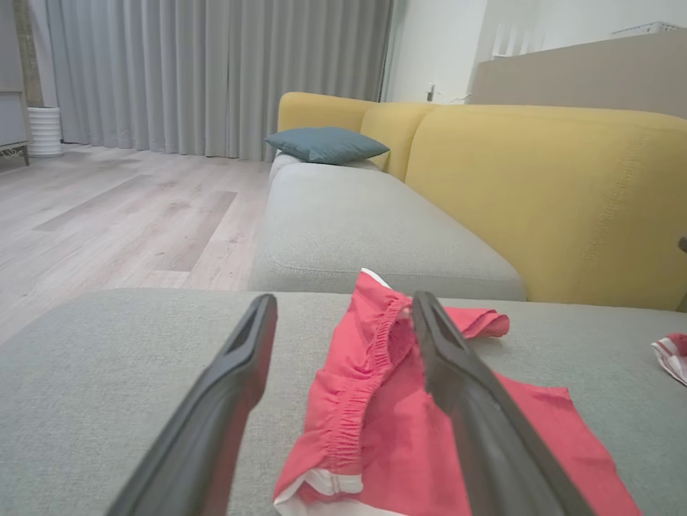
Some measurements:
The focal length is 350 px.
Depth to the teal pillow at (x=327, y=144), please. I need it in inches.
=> 66.2in.
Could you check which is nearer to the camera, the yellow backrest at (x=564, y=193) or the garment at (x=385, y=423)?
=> The garment.
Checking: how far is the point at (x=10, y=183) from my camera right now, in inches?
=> 76.5in.
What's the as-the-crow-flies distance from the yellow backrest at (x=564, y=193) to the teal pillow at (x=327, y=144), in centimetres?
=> 118.5cm.
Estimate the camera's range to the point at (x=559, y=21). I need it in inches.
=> 61.6in.
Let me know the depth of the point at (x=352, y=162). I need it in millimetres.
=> 1823mm.
